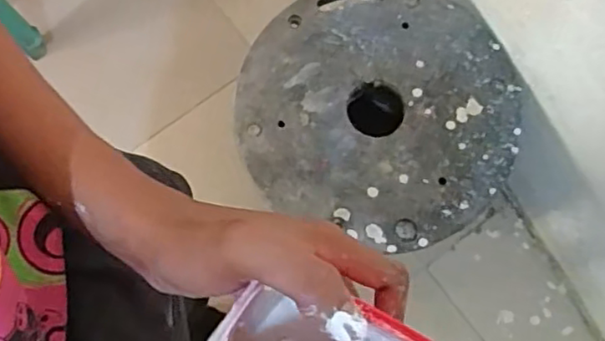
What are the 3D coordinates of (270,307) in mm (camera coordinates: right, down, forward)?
(-17, 71, 330)

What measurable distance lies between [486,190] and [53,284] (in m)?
0.88

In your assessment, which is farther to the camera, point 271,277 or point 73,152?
point 73,152

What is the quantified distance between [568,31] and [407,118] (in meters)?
0.29

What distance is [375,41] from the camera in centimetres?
115.2

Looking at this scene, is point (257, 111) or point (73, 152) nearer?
point (73, 152)

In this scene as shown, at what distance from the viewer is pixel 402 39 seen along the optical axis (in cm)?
115.4

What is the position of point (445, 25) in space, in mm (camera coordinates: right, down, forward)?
(259, -263, 1153)

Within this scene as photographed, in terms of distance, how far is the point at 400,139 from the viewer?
110.6cm

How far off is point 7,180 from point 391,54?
919 millimetres

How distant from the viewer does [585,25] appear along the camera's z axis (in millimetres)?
925

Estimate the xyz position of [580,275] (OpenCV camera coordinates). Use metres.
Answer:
(0.600, 0.226, 1.412)

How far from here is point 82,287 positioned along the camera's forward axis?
362 millimetres

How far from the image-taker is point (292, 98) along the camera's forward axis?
3.669 ft

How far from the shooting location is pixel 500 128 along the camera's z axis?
1111mm

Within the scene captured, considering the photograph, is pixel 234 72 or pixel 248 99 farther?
pixel 234 72

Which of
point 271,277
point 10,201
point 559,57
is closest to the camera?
point 271,277

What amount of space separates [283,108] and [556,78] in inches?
18.02

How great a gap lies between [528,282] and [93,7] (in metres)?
1.22

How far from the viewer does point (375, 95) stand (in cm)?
148.8

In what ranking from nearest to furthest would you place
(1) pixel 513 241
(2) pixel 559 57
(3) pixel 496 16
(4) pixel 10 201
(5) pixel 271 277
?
(5) pixel 271 277
(4) pixel 10 201
(2) pixel 559 57
(3) pixel 496 16
(1) pixel 513 241

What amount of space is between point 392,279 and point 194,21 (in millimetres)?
1335

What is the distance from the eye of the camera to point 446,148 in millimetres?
1106
